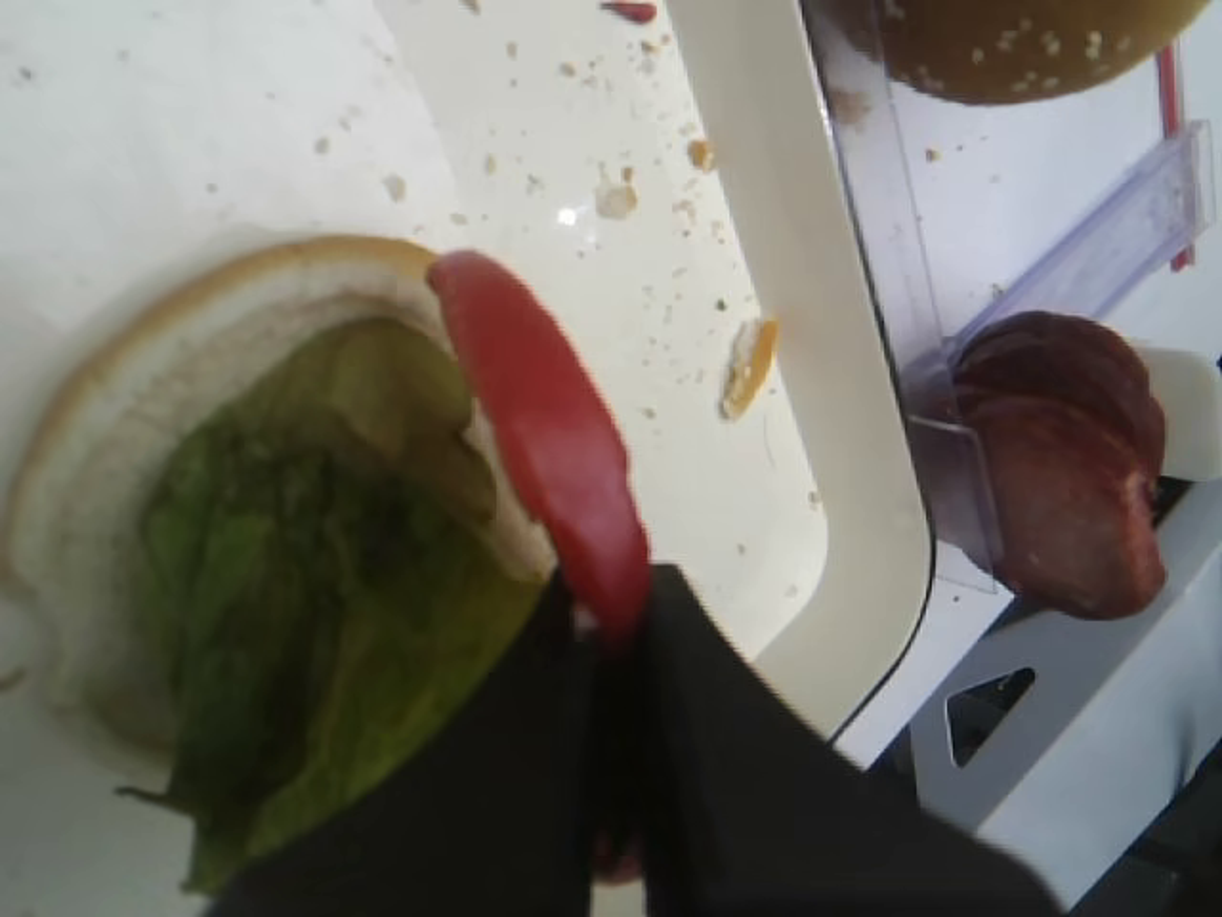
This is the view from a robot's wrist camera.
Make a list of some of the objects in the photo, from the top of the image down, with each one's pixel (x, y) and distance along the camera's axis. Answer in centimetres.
1. sesame burger bun: [972, 52]; 16.5 cm
2. bread crumb: [699, 151]; 18.7 cm
3. clear plastic container: [1163, 201]; 30.7 cm
4. white tray: [709, 277]; 19.5 cm
5. bread crumb: [755, 344]; 20.3 cm
6. brown meat slice: [1018, 363]; 21.4 cm
7. sesame burger bun: [98, 451]; 11.9 cm
8. brown meat slice: [1074, 511]; 20.3 cm
9. green lettuce leaf: [317, 589]; 12.4 cm

